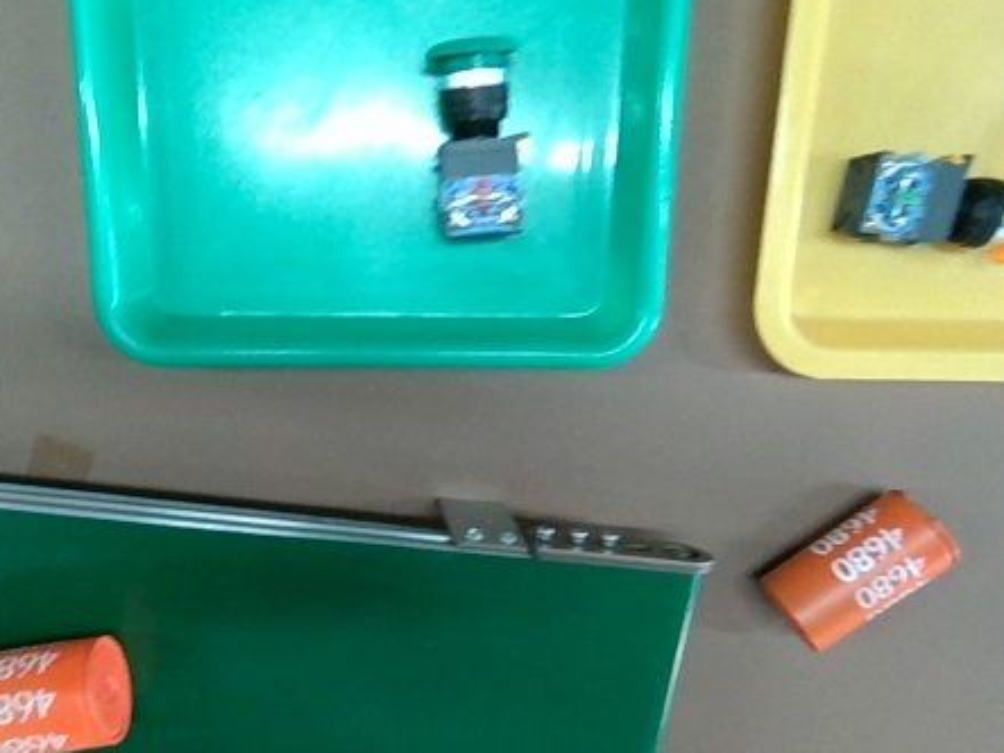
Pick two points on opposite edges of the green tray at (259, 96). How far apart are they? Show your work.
Actual size ≈ 25.0 cm
Edges: (84, 161), (674, 161)
Size in the image = 674 - 84 = 590 px
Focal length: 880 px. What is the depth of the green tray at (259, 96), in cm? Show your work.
Depth = focal length × actual size / size in the image = 880 × 25.0 / 590 = 37.3 cm
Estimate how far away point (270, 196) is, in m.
0.40
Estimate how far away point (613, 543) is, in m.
0.39
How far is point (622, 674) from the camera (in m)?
0.40
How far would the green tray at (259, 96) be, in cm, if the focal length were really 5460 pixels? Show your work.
Depth = focal length × actual size / size in the image = 5460 × 25.0 / 590 = 231.4 cm
